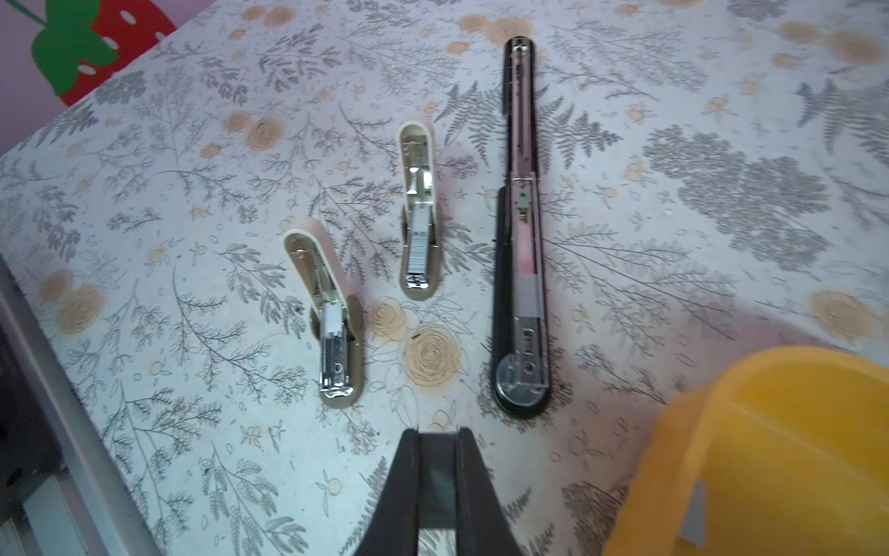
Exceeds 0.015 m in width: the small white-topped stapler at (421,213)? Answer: Yes.
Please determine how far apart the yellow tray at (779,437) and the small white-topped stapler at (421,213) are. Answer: 0.234 m.
